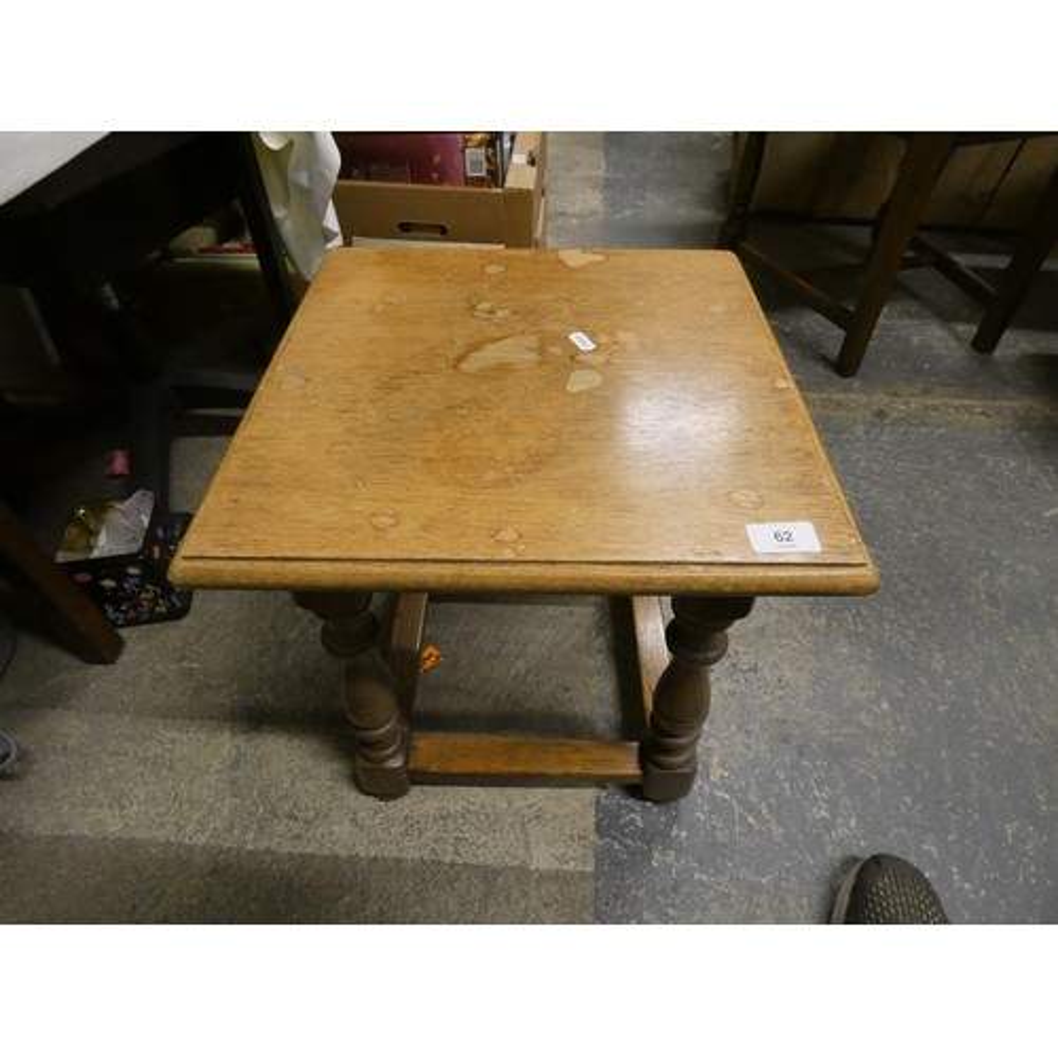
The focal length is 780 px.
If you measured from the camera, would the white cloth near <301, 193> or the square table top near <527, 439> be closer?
square table top
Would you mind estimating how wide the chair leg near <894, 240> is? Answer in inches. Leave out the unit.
1.8
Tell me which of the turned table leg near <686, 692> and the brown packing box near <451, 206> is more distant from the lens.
brown packing box
